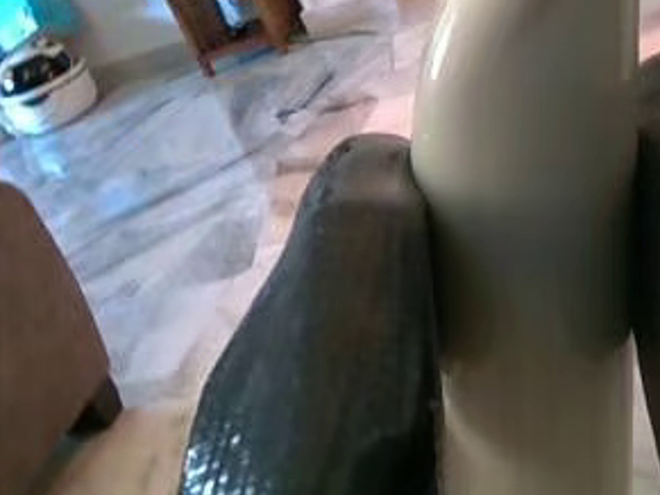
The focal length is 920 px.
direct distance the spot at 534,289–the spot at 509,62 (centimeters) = 2.3
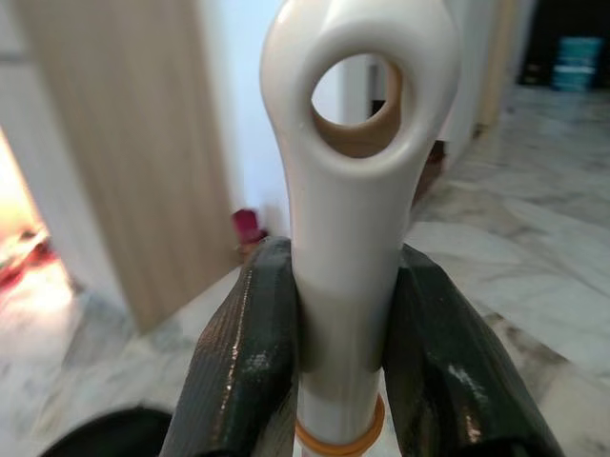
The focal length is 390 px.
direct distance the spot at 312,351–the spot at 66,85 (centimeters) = 105.6
